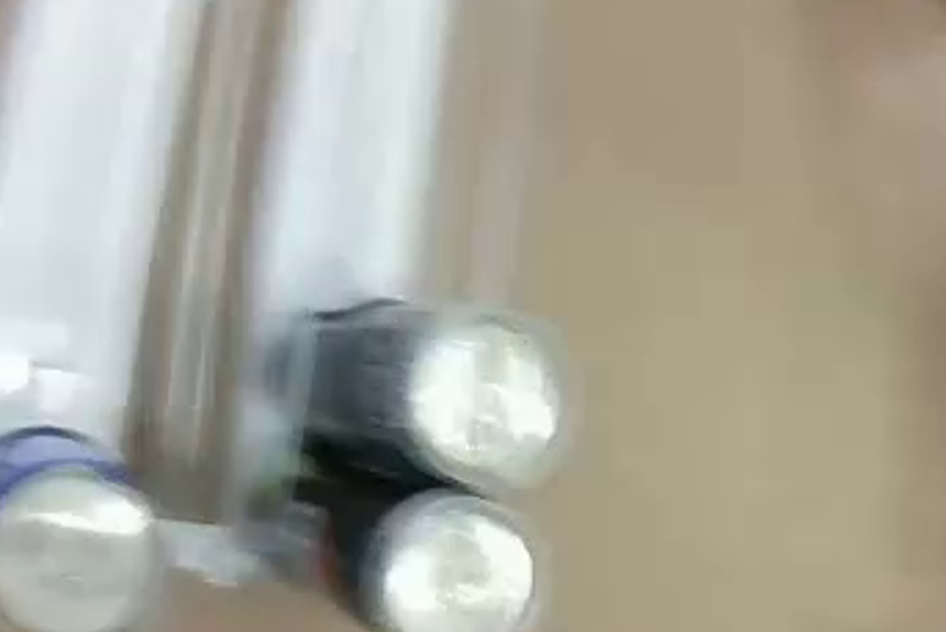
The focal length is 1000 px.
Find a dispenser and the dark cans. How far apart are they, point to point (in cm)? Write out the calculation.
Dispenser: pixel (155, 75), depth: about 38.3 cm
Dark cans: pixel (450, 569), depth: about 30.0 cm
Offset across the image: about 22.1 cm
Depth offset = 38.3 - 30.0 = 8.3 cm
Total distance = sqrt(offset across the image^2 + depth offset^2) = sqrt(22.1^2 + 8.3^2) = 23.6 cm
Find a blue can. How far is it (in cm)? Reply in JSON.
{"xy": [62, 547], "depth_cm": 25.5}
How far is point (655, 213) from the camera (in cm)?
50.0
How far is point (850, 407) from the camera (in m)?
0.578
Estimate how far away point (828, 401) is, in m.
0.569
